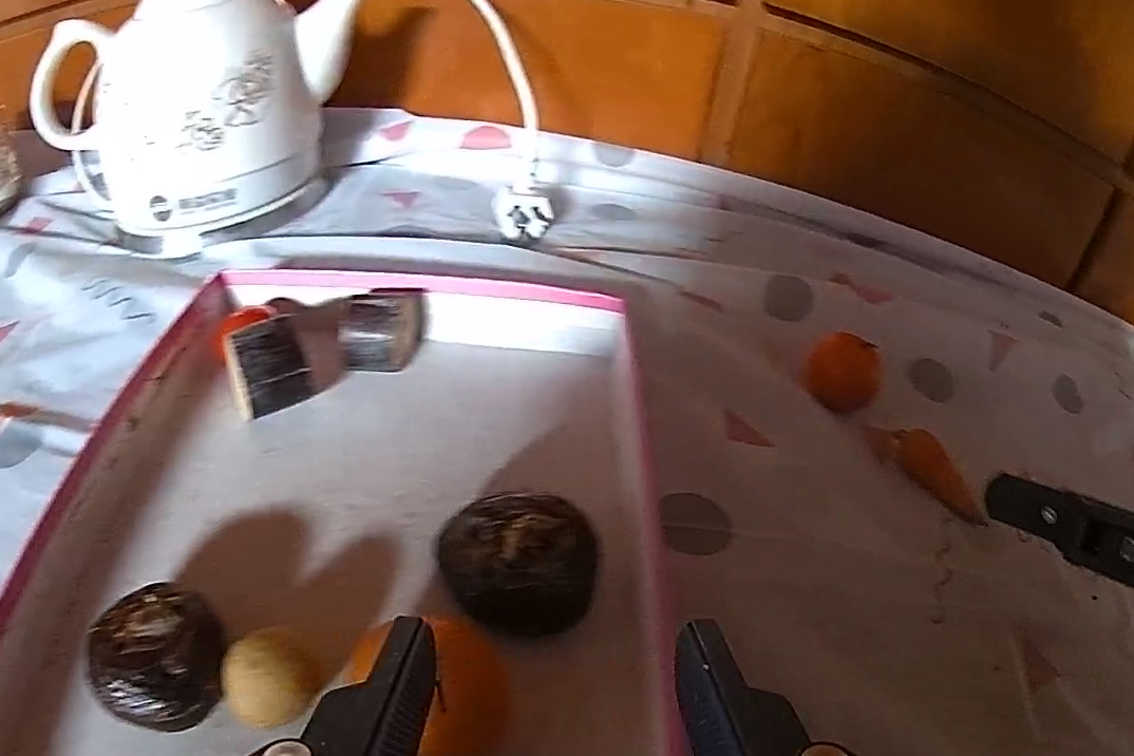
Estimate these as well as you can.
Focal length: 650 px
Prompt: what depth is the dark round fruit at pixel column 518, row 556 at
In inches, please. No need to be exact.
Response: The camera is 7 in from the dark round fruit at pixel column 518, row 556.

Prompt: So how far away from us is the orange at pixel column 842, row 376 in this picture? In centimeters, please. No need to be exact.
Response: That's 28 cm.

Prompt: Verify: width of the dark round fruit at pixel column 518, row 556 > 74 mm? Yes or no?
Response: No.

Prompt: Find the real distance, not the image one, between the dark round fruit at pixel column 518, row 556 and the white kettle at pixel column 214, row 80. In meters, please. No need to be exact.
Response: Straight line: 0.30 m.

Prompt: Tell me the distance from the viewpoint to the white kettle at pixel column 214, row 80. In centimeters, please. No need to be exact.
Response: It's roughly 27 cm from the lens.

